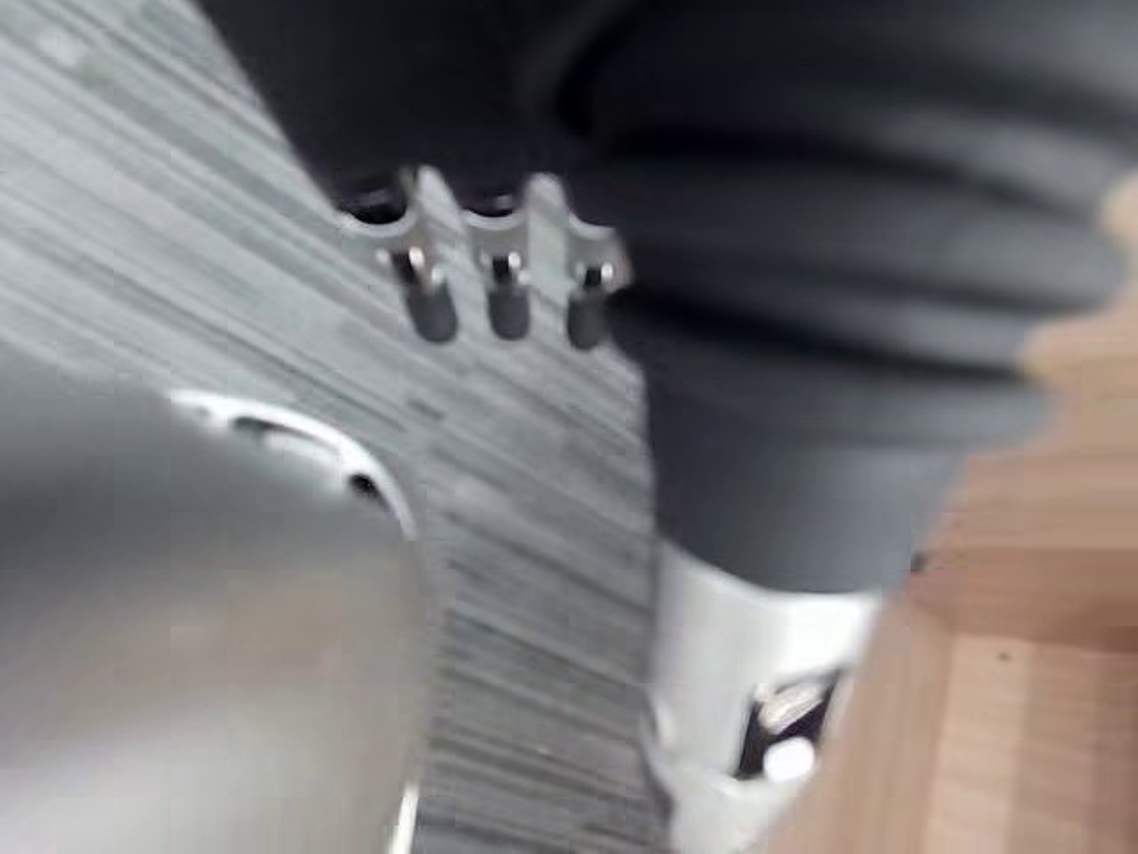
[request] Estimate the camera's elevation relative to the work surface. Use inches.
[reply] The camera is at 25 in.
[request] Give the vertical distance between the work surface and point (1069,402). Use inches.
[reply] It's 17 in up.
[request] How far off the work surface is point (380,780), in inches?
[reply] Its height is 20 in.
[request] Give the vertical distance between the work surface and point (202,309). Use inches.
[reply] Its height is 0 in.
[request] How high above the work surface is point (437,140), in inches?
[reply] Its height is 23 in.
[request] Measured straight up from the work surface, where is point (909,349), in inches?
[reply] Its height is 24 in.
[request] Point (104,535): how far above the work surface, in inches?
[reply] Its height is 21 in.
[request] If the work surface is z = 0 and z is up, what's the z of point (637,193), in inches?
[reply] It's 23 in up.
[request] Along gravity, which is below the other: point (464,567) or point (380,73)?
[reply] It's point (464,567).
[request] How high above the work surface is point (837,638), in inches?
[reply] Its height is 22 in.
